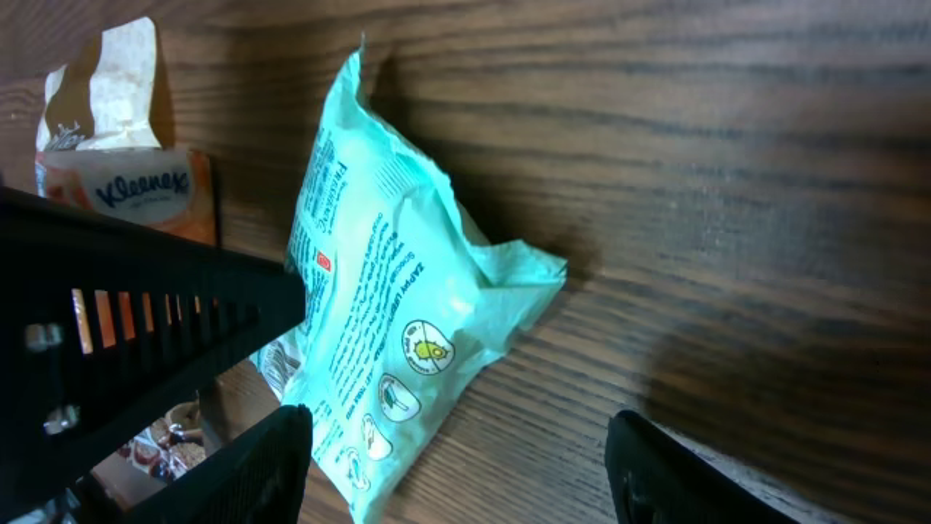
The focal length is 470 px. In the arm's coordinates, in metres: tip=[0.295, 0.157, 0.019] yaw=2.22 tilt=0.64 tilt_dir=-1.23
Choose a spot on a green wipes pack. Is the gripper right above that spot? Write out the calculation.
Green wipes pack: pixel (425, 296)
Where the gripper would land: (529, 375)
Offset right in the image ≈ -0.016 m
Offset up in the image ≈ 0.023 m
Image right, in the arm's axes = (cos(yaw), sin(yaw)) = (cos(2.22), sin(2.22)) = (-0.605, 0.797)
Image up, in the arm's axes = (-sin(yaw), cos(yaw)) = (-0.797, -0.605)
Move = offset right × image right + offset up × image up = -0.016 × (-0.605, 0.797) + 0.023 × (-0.797, -0.605) = (-0.009, -0.027) m
Goal = tip + move = (0.295, 0.157) + (-0.009, -0.027) = (0.286, 0.130) m
Distance to move = √((-0.009)² + (-0.027)²) = 0.028 m
Lined up (within 0.02 m)? 0.028 ≥ 0.02, so no
